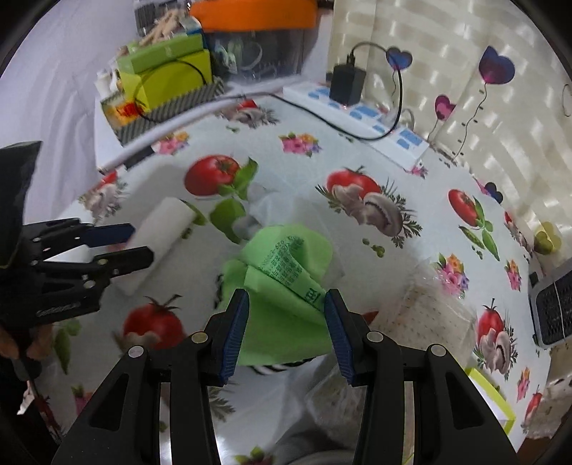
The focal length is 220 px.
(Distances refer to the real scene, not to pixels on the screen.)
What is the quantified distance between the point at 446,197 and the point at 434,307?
218 mm

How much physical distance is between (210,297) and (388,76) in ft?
1.41

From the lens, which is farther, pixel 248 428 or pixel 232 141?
pixel 232 141

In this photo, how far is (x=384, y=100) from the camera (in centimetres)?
32.9

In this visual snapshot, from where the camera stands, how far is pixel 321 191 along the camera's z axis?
0.749ft

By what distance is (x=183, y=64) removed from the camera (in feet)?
0.89

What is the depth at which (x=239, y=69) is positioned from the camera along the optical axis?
1.166 ft

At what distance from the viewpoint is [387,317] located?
12.6 centimetres

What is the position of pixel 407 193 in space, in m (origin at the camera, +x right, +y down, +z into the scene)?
(0.152, -0.058, 0.239)

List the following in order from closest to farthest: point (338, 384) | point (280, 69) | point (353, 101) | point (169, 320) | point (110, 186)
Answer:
point (338, 384), point (169, 320), point (110, 186), point (353, 101), point (280, 69)

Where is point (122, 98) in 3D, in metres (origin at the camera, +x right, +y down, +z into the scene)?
(-0.440, -0.385, 0.378)

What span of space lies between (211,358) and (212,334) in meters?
0.01

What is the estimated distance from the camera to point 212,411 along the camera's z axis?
12.3cm

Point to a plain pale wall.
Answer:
(53,53)

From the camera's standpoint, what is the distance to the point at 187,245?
0.19 m

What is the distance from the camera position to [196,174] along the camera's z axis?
0.771ft

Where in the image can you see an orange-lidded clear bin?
[257,21]

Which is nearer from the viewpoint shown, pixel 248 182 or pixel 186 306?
pixel 186 306

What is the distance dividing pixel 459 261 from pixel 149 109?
524 mm
